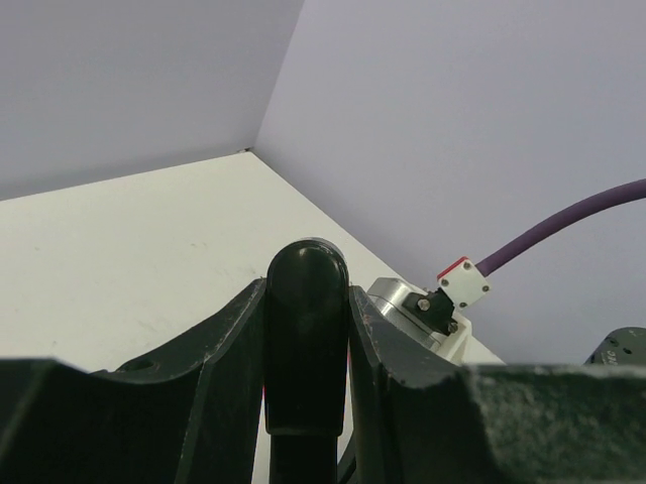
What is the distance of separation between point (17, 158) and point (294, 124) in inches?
17.79

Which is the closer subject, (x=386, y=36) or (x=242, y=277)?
(x=242, y=277)

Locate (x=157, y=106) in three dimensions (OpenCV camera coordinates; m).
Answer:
(-0.243, -0.209, 0.587)

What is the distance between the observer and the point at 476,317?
0.692m

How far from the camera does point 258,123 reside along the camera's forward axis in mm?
809

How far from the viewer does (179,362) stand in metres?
0.075

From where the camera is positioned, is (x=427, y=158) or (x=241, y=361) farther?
(x=427, y=158)

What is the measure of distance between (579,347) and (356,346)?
2.166 feet

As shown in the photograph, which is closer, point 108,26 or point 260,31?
point 108,26

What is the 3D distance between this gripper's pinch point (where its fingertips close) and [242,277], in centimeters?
41.3

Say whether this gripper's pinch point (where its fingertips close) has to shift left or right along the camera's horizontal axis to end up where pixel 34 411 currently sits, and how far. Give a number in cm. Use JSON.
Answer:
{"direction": "left", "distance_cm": 2.1}

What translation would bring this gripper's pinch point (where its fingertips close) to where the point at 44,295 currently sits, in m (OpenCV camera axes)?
(-0.287, 0.035, 0.266)

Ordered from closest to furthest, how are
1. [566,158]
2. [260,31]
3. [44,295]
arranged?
[44,295]
[566,158]
[260,31]

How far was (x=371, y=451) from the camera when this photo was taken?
0.076m

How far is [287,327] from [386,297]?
8.7 centimetres

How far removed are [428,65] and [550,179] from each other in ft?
0.820

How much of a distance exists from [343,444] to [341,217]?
44.4 cm

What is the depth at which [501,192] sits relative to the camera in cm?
60.6

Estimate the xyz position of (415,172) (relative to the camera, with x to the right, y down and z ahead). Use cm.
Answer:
(16.0, -12.4, 67.1)

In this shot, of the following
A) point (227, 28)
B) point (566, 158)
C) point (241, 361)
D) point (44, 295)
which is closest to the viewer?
point (241, 361)

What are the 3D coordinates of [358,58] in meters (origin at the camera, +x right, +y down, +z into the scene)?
(0.064, -0.314, 0.662)

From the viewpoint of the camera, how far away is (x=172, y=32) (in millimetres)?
525

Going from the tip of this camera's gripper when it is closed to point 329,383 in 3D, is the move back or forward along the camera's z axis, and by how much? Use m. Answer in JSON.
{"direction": "back", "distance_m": 0.020}

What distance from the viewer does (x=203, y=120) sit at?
0.680 m

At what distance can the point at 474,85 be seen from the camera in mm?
580

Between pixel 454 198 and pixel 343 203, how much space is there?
21.1 centimetres

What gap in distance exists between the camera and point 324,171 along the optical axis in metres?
0.767
